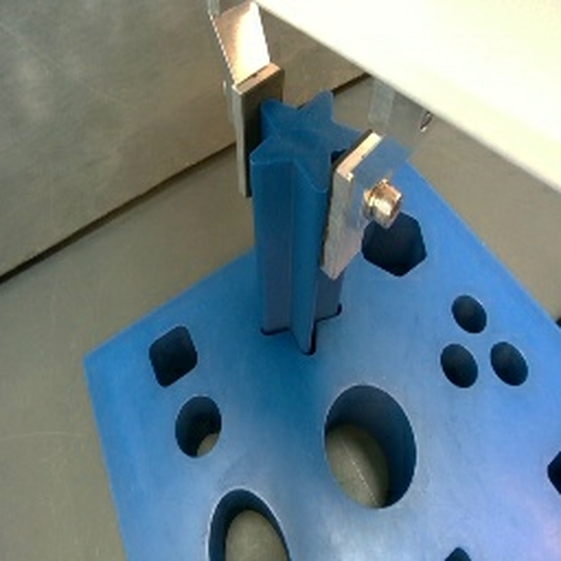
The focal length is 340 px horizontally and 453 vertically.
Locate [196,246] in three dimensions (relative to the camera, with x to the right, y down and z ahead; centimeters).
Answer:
(-6.3, -2.2, 27.7)

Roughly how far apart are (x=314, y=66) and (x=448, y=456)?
0.30 m

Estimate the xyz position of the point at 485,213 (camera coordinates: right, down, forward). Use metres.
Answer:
(0.178, -0.044, 0.287)

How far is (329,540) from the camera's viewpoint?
0.14 meters

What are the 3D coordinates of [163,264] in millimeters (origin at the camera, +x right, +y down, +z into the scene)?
(-87, -11, 270)

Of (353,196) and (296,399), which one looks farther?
(296,399)

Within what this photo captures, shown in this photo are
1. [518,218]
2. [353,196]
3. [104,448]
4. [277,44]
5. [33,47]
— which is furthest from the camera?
[277,44]

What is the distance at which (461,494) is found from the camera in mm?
150

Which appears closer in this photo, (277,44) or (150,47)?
(150,47)

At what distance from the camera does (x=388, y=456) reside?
196 millimetres

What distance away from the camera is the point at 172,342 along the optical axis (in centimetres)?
19.4

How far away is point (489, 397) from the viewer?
169 millimetres

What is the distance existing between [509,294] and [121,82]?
0.984ft

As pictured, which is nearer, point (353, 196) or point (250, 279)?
point (353, 196)

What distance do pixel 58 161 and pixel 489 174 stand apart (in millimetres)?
367

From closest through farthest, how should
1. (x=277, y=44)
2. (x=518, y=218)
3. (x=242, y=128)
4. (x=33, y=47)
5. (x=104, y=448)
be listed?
(x=242, y=128) → (x=104, y=448) → (x=33, y=47) → (x=518, y=218) → (x=277, y=44)

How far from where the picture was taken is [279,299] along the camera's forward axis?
16.7 centimetres

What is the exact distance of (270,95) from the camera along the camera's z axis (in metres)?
0.14

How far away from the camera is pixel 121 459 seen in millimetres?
159

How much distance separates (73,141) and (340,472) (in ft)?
0.88

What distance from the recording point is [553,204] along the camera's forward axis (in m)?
0.29

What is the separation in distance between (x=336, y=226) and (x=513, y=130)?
0.06 m

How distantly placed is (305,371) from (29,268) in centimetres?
23.5
